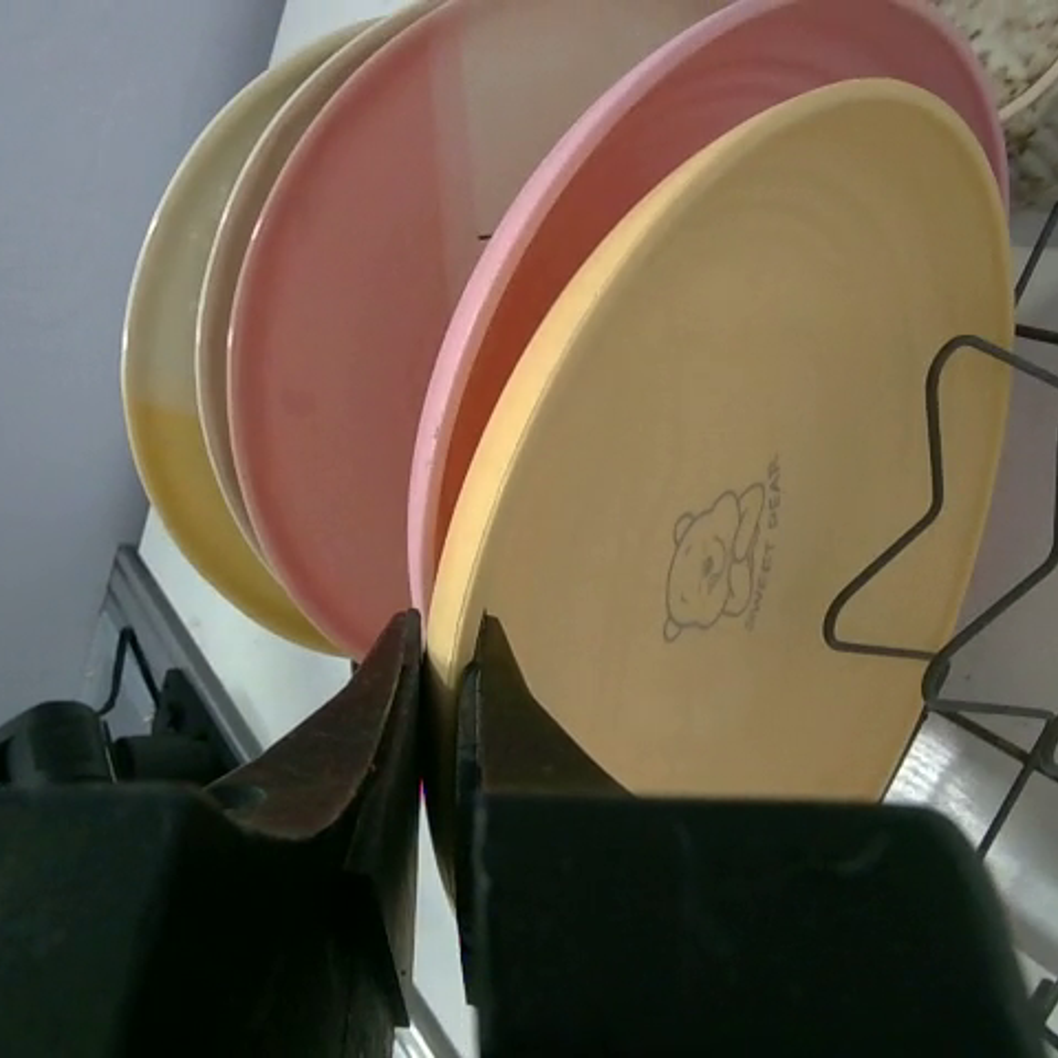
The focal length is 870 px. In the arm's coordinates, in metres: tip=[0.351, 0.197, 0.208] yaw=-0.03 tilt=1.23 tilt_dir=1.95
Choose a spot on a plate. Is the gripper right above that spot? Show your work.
Plate: at (759, 54)
Where the gripper would land: (612, 638)
Offset right in the image: about 0.045 m
Offset up in the image: about 0.103 m
Image right, in the arm's axes = (cos(yaw), sin(yaw)) = (cos(-0.03), sin(-0.03)) = (1.000, -0.030)
Image up, in the arm's axes = (-sin(yaw), cos(yaw)) = (0.030, 1.000)
Move = offset right * image right + offset up * image up = 0.045 * (1.000, -0.030) + 0.103 * (0.030, 1.000) = (0.048, 0.102) m
Target = tip + move = (0.351, 0.197) + (0.048, 0.102) = (0.399, 0.299) m
Length of the move = sqrt(0.048^2 + 0.102^2) = 0.113 m
Lined up (within 0.02 m)? 0.113 >= 0.02, so no
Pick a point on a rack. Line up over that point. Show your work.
Rack: at (970, 710)
Where the gripper would land: (612, 638)
Offset right in the image: about 0.015 m
Offset up in the image: about -0.019 m
Image right, in the arm's axes = (cos(yaw), sin(yaw)) = (cos(-0.03), sin(-0.03)) = (1.000, -0.030)
Image up, in the arm's axes = (-sin(yaw), cos(yaw)) = (0.030, 1.000)
Move = offset right * image right + offset up * image up = 0.015 * (1.000, -0.030) + (-0.019) * (0.030, 1.000) = (0.014, -0.019) m
Target = tip + move = (0.351, 0.197) + (0.014, -0.019) = (0.365, 0.178) m
Length of the move = sqrt(0.014^2 + (-0.019)^2) = 0.024 m
Already lined up (within 0.02 m)? 0.024 >= 0.02, so no
